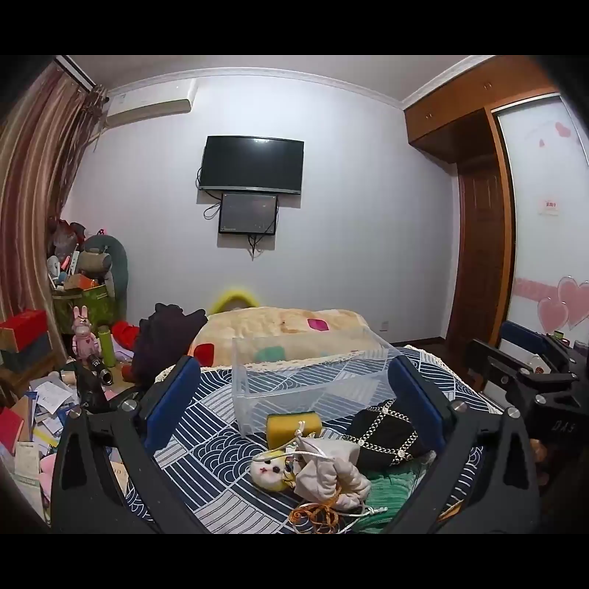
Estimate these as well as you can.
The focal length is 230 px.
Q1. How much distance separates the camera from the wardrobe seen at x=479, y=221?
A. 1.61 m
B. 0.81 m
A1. A

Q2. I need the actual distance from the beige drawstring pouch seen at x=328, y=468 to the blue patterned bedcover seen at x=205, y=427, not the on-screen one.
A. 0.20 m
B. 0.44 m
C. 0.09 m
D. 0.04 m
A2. A

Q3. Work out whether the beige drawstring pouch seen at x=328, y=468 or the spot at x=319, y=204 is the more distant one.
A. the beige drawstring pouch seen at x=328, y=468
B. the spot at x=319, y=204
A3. B

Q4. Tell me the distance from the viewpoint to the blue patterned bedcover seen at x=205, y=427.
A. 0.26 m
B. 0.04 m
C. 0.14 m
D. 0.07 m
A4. A

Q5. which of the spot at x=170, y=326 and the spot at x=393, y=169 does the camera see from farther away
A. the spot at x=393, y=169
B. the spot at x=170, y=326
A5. A

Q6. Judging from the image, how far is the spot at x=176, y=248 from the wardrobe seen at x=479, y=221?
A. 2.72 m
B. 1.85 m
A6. A

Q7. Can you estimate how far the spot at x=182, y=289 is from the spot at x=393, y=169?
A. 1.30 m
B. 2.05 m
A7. B

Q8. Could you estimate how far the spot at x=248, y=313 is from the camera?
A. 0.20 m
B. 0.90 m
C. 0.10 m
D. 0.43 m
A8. B

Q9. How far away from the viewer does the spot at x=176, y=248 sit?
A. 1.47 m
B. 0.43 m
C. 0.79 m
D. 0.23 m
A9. A

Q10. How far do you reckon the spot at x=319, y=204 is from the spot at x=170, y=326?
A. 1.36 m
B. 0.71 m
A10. A

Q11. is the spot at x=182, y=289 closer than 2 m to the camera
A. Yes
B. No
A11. A

